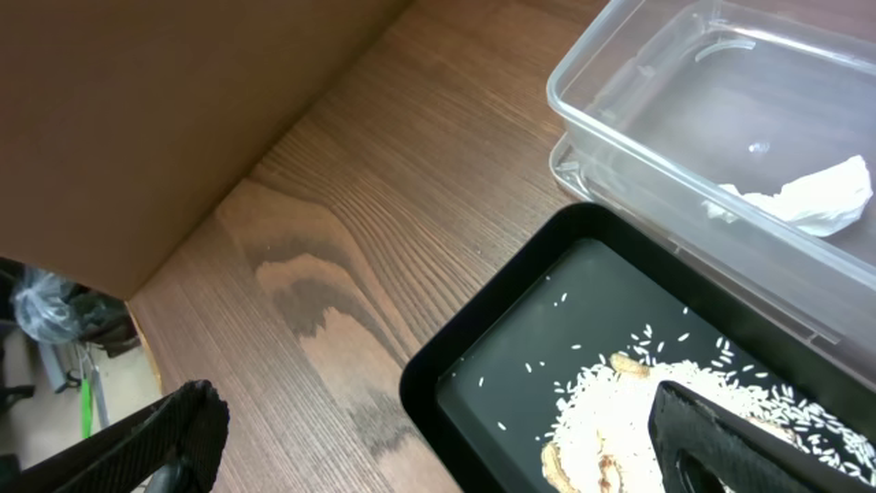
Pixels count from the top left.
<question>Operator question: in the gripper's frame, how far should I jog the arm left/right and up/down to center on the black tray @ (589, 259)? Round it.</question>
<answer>right 11 cm; down 8 cm</answer>
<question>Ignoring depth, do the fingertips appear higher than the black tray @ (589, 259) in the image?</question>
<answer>no</answer>
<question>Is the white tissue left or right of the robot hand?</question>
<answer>right</answer>
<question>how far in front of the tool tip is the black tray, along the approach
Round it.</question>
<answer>approx. 21 cm</answer>
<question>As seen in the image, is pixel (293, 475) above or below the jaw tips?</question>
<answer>below</answer>
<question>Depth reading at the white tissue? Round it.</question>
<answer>approx. 25 cm</answer>
